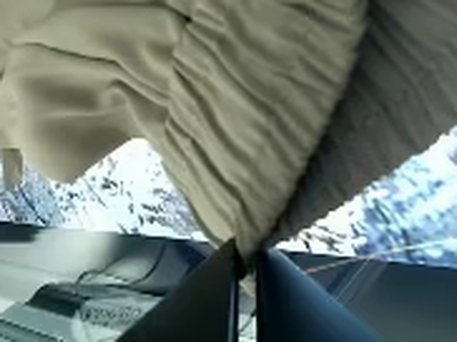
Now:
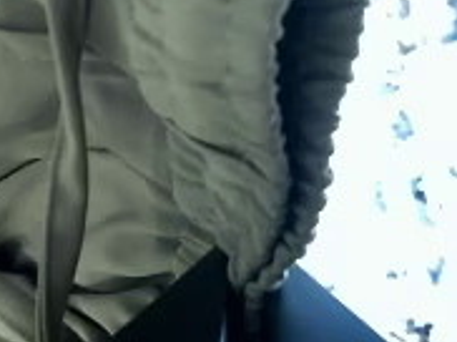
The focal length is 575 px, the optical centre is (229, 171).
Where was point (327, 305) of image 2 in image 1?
on the gripper
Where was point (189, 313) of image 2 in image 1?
on the gripper
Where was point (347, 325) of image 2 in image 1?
on the gripper
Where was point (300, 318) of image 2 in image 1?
on the gripper
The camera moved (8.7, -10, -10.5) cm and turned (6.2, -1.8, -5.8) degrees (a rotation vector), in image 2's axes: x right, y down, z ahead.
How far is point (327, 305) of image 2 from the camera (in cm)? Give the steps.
Same point in image 1: it moves with the camera, so can't triangulate
Depth ≈ 11.5 cm
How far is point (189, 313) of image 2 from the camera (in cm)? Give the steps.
Same point in image 1: it moves with the camera, so can't triangulate
Depth ≈ 11.6 cm
